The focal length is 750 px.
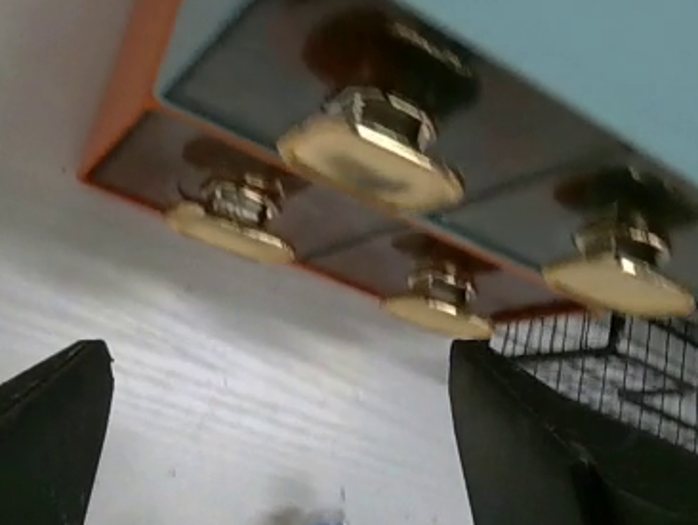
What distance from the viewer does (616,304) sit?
7.90 inches

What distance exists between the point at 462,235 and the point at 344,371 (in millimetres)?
88

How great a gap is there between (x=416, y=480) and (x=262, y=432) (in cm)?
6.9

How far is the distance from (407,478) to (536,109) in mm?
176

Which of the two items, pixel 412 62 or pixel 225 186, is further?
pixel 225 186

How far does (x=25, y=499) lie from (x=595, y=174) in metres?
0.132

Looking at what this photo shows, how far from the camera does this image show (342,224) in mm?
223

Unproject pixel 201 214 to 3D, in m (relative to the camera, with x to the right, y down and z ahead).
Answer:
(-0.043, -0.014, 0.212)

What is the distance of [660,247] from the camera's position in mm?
191

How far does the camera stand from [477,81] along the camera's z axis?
0.144 m

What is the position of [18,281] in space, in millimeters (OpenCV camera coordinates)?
(-100, 6, 218)

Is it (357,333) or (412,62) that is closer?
(412,62)

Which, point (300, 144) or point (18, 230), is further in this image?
point (18, 230)

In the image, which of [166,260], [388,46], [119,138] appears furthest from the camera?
[166,260]

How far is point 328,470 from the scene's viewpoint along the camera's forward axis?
0.872ft

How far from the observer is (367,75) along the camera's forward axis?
0.485 feet

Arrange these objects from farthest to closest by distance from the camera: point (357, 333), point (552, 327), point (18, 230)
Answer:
point (552, 327)
point (357, 333)
point (18, 230)

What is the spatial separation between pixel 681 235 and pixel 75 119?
0.597 ft

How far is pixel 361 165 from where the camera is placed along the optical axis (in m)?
0.159

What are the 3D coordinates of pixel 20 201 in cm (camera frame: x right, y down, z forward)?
(-10.1, -1.9, 22.3)

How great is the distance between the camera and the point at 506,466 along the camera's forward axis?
4.32 inches

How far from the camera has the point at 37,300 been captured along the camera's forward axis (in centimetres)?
22.0

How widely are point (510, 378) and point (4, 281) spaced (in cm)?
16.2
